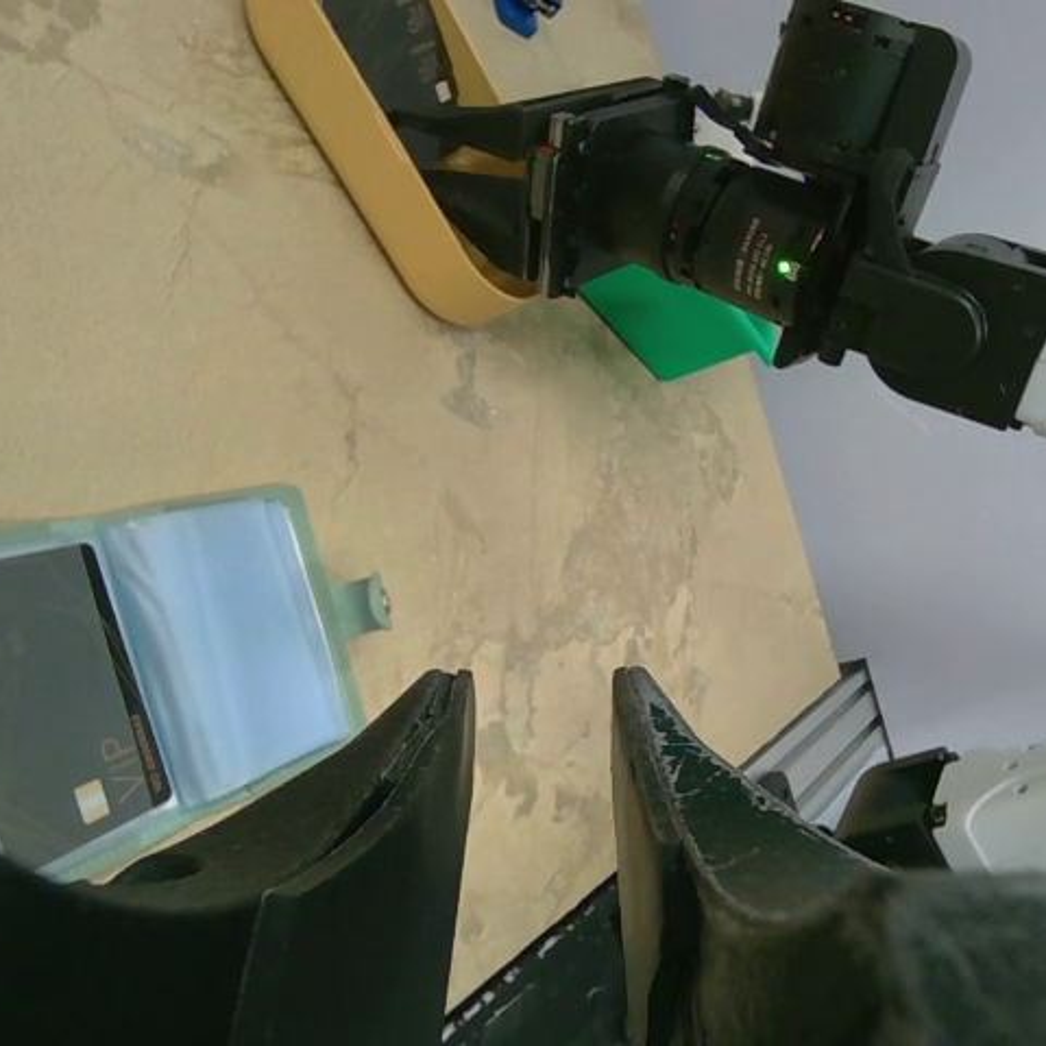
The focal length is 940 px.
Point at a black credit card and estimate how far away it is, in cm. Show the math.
Location: (40, 676)
Edge pixels: (1, 561), (91, 839)
Apparent span = √((91 - 1)² + (839 - 561)²) = 292 px
Physical span ≈ 8.4 cm
Depth = focal length × physical span / apparent span = 940 × 8.4 / 292 = 27.0 cm
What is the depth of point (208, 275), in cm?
36.1
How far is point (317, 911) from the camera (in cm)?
6.0
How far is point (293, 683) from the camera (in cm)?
33.6
